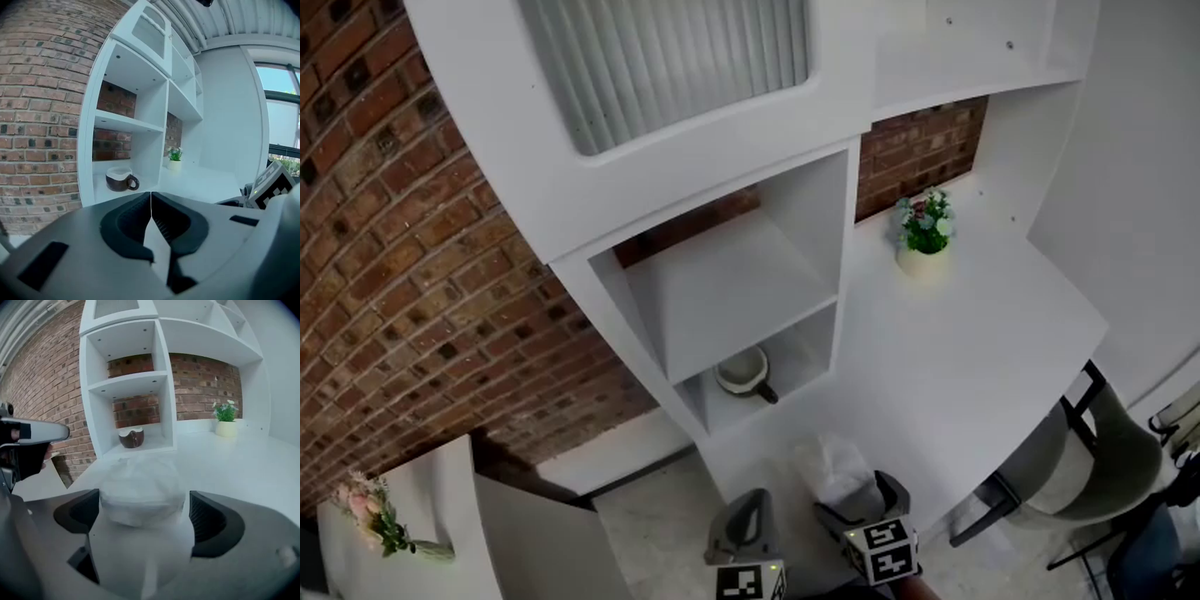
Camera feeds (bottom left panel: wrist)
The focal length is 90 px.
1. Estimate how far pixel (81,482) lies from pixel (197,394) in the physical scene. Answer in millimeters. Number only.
752
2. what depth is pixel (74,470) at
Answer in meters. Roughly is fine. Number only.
0.65
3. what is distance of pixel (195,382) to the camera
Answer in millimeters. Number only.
478
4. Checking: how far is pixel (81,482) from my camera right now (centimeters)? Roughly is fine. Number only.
17
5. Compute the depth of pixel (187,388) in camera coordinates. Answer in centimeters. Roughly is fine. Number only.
49
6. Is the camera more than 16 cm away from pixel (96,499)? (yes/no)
no
